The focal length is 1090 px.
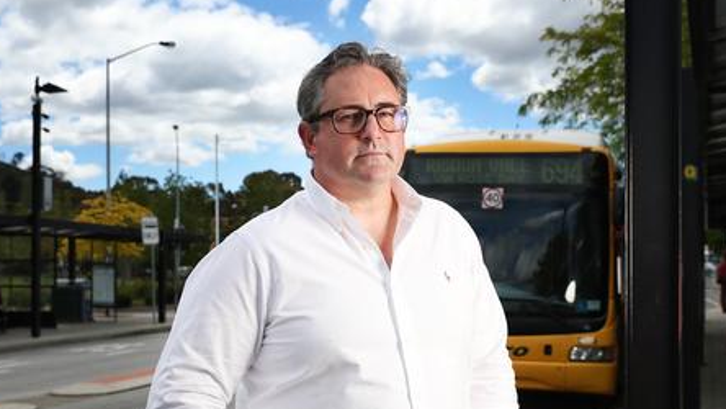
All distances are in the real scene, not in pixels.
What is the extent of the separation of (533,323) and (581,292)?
60cm

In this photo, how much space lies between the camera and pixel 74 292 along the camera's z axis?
1247 inches

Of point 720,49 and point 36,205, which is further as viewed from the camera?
point 36,205

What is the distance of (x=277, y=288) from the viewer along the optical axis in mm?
2197

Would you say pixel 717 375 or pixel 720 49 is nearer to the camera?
pixel 720 49

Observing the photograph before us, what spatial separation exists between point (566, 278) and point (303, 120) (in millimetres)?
9035

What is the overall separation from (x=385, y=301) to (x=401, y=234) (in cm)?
20

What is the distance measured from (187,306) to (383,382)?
0.43m

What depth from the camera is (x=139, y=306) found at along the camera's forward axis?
1864 inches

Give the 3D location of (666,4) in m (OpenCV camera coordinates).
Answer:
(1.01, -0.67, 3.63)

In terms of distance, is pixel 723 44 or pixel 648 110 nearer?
pixel 648 110

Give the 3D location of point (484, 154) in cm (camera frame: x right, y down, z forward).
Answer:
(131, -53, 1171)

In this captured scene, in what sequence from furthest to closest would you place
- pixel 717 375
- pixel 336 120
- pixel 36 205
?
pixel 36 205
pixel 717 375
pixel 336 120

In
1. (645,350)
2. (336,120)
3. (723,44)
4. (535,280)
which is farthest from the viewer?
(535,280)

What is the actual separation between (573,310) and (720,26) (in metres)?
3.53

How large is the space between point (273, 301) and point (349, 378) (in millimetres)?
215

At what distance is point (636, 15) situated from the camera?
144 inches

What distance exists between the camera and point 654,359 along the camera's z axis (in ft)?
11.8

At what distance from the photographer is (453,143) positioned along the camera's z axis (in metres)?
12.0

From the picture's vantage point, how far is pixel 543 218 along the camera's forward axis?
11345 millimetres

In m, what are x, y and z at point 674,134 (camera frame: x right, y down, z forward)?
(1.04, -0.23, 3.63)

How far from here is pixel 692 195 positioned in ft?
31.4

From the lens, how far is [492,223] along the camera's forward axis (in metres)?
11.4
